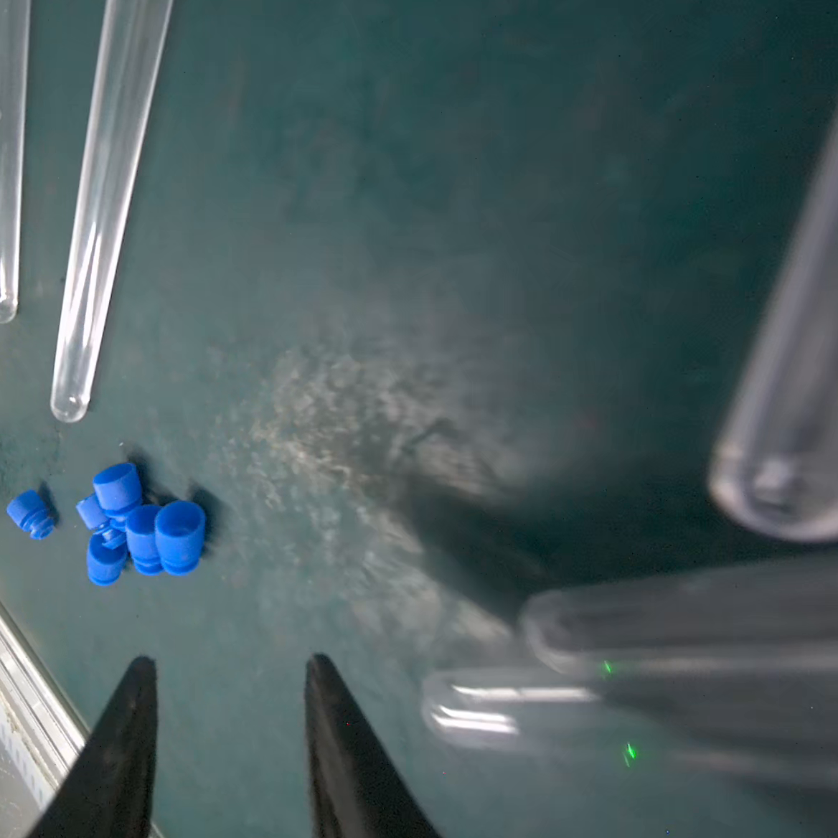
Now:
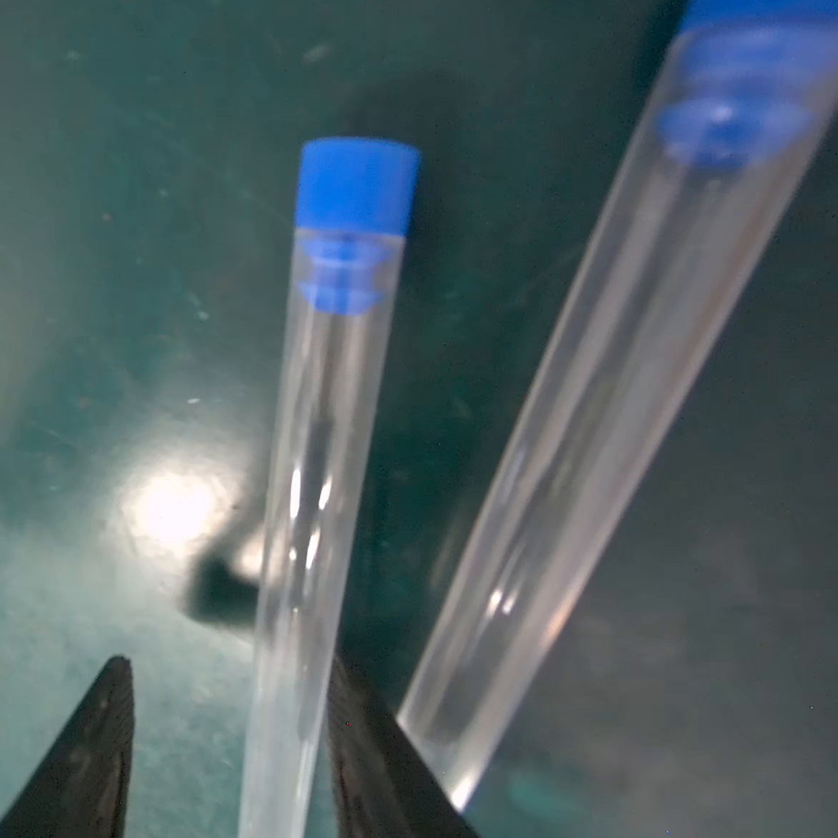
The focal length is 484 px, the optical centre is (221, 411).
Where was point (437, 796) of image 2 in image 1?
on the gripper
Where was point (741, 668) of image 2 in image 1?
out of view
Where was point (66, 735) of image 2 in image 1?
on the gripper
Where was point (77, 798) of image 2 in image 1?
on the gripper
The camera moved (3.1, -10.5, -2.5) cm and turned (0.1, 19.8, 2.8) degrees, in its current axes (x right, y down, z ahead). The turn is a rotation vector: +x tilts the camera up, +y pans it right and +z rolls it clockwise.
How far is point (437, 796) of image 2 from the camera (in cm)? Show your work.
In image 1: it moves with the camera, so can't triangulate
Depth by eye ≈ 6.3 cm
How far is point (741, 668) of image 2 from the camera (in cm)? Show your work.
In image 1: out of view, so can't triangulate
Depth by eye ≈ 7.5 cm
